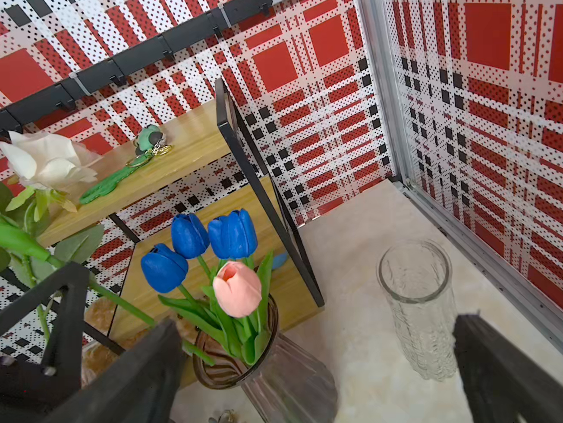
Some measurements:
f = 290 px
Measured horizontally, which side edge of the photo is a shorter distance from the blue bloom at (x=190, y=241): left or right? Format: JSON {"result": "left"}
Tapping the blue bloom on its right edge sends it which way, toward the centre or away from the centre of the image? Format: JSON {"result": "away from the centre"}
